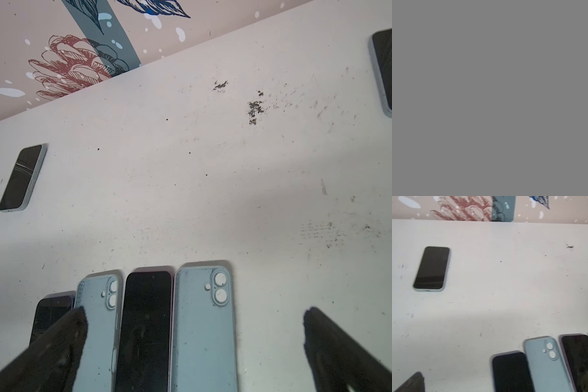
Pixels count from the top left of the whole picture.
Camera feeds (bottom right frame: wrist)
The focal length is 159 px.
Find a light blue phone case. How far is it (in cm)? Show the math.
Pixel: (431, 269)
Edges: (419, 266), (446, 272)
Apparent span = √((446 - 419)² + (272 - 266)²) = 28 px
Real span ≈ 7.3 cm
Depth = focal length × real span / apparent span = 159 × 7.3 / 28 = 41.5 cm
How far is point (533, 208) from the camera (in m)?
0.62
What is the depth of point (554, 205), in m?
0.62
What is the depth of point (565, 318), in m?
0.40
